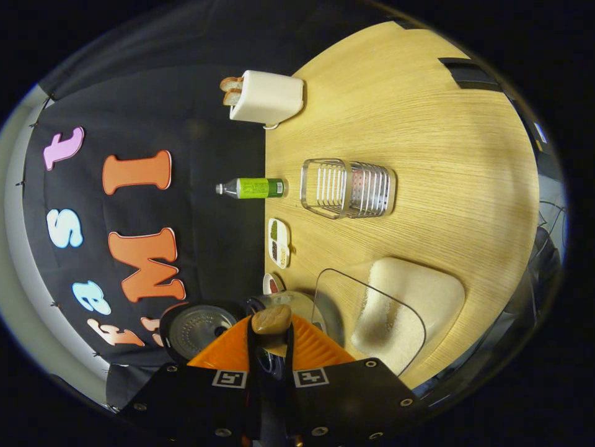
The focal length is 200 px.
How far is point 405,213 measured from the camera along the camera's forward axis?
222mm

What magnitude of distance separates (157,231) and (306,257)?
0.560m

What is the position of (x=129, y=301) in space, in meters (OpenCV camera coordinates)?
(-0.735, 0.399, 0.578)

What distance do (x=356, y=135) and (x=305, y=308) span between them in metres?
0.352

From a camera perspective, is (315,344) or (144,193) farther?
(144,193)

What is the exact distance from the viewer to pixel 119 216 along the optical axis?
0.513 m

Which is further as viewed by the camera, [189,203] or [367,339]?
[189,203]

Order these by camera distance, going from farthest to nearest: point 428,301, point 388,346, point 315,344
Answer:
point 388,346, point 428,301, point 315,344

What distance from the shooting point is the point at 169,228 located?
24.63 inches

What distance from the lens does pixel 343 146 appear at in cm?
31.3

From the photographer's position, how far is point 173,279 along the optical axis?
0.669m

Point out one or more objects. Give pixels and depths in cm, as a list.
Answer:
- smooth wooden spoon (271, 320): 10.8 cm

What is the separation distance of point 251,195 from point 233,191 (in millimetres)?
46

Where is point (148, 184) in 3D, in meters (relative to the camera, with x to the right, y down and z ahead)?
(-0.524, -0.165, 0.549)

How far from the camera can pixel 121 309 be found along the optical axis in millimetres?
558

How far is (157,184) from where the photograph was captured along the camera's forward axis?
1.858 feet

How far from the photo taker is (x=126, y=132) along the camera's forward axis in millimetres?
445
